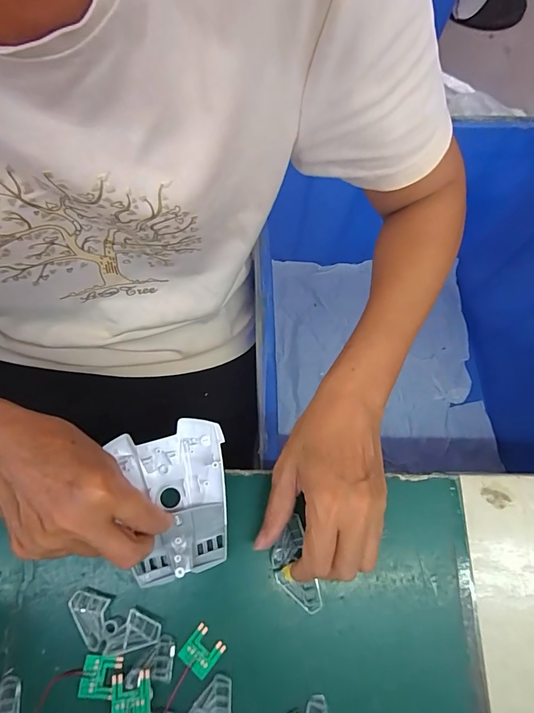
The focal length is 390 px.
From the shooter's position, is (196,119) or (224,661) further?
(224,661)

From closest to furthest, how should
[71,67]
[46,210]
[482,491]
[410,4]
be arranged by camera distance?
[71,67], [410,4], [46,210], [482,491]

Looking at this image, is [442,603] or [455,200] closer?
[442,603]

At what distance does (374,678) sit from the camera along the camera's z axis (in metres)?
0.283

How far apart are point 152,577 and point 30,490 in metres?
0.117

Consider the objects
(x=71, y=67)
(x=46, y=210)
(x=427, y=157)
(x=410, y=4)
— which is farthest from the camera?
(x=427, y=157)

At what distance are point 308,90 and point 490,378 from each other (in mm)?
682

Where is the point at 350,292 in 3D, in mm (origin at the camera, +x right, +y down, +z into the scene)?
(180, -138, 842)

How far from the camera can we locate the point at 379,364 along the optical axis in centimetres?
29.5

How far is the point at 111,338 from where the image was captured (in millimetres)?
411

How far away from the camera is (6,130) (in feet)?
0.657

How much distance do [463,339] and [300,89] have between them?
69.0cm

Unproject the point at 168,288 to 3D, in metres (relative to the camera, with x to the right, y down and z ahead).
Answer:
(-0.098, -0.068, 0.390)

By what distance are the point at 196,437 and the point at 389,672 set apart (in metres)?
0.223

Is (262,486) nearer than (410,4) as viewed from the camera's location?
No

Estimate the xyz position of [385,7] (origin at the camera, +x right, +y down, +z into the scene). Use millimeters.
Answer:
(63, -186, 207)

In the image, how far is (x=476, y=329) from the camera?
31.00 inches

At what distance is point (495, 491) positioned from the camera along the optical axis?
12.84 inches

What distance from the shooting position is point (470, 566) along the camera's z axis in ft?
1.013

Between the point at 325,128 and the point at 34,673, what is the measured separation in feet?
1.414

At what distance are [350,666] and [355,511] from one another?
13.2cm

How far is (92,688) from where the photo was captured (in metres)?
0.267

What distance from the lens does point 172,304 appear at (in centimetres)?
40.3
